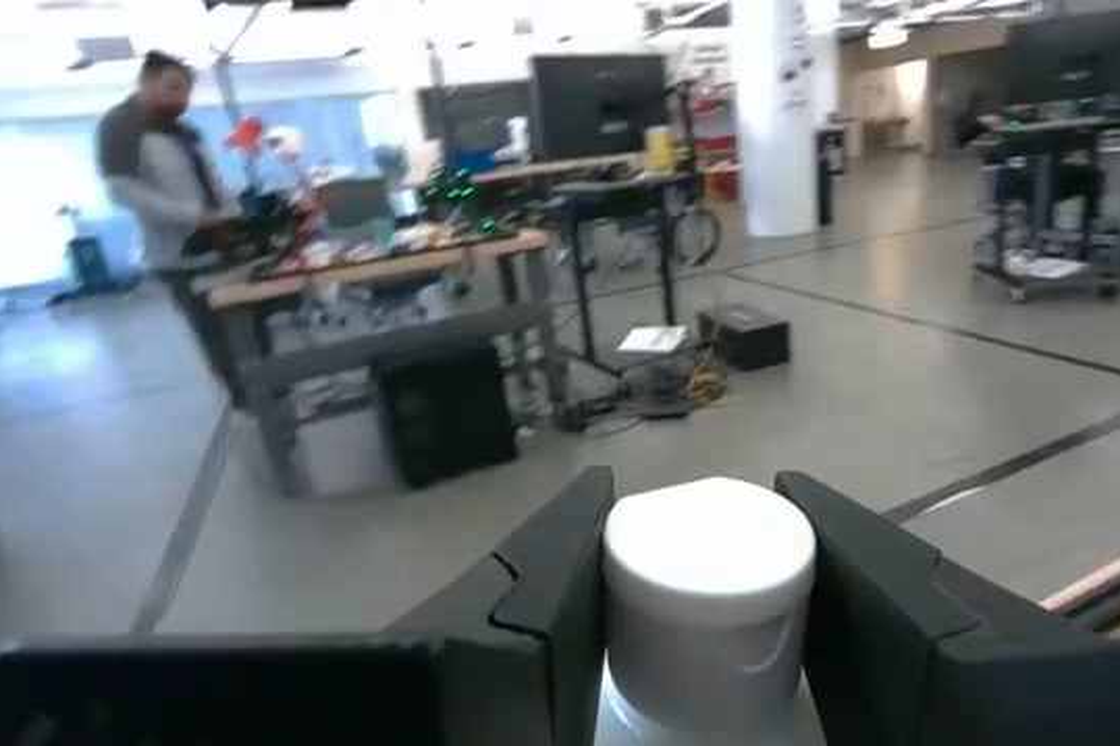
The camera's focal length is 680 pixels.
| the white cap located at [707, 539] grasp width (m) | 0.026 |
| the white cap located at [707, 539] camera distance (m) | 0.085 |
